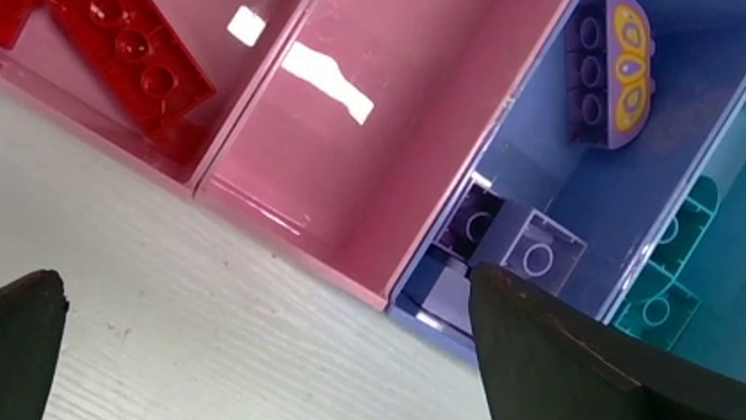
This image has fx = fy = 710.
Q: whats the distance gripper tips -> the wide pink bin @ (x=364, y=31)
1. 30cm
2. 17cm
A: 2.
